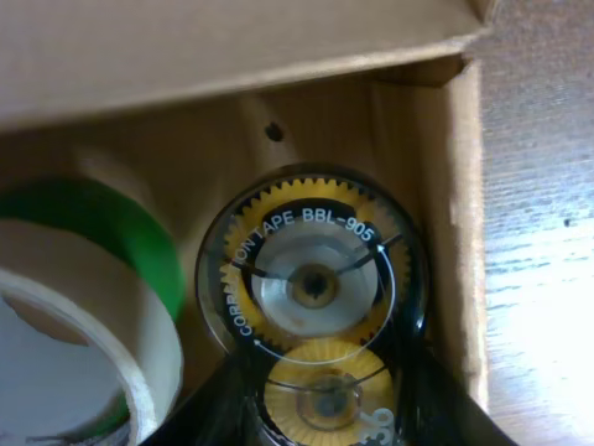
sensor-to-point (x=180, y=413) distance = 6.6 cm
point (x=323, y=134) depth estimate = 15.7 cm
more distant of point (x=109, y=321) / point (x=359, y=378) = Point (x=109, y=321)
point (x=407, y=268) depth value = 8.4 cm
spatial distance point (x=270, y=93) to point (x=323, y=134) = 2.5 cm
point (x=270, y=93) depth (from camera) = 15.4 cm
